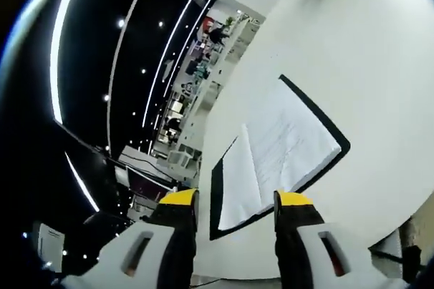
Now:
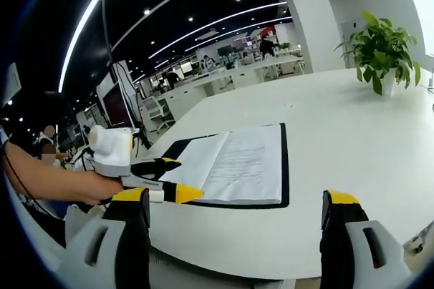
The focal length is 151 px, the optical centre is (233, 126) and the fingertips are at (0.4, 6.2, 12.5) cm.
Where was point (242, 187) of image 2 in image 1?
[294, 165]
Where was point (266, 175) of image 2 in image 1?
[306, 134]
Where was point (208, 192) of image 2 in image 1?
[268, 194]
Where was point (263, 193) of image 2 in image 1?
[318, 153]
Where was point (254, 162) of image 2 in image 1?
[286, 131]
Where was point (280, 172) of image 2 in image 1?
[316, 118]
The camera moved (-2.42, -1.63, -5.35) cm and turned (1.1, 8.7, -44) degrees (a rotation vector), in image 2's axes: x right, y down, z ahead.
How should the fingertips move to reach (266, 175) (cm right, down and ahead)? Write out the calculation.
Same point in image 1: (306, 134)
Lens distortion: too large to triangulate
Depth by eye ≈ 31.0 cm
Right of the camera ≈ 7.1 cm
Down from the camera ≈ 10.6 cm
From the fingertips = (right, down, depth) − fingertips = (7.1, 10.6, 31.0) − (0.4, 6.2, 12.5) = (6.7, 4.4, 18.5) cm
Would the fingertips close on that exact spot? no
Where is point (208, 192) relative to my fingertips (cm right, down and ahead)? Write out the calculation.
Same point in image 1: (268, 194)
Lens distortion: small
Without the rotation = (268, 194) rotated by (-1.1, -8.7, 44) degrees = (189, 194)
Shift in x = 189 − 208 = -19 px
Pixels from centre = 189 − 233 = -44 px
Depth = (focal length × move right − pixels from centre × move ahead) / shift = (151 × (-2.42) − (-44) × (-5.35)) / (-19) = (-365.42 − 235.4) / (-19) = -600.82 / (-19) = 31.6 cm
Right of the camera ≈ -5.5 cm
Down from the camera ≈ 14.8 cm
From the fingertips = (right, down, depth) − fingertips = (-5.5, 14.8, 31.6) − (0.4, 6.2, 12.5) = (-5.9, 8.6, 19.1) cm
Would the fingertips close on that exact spot? no
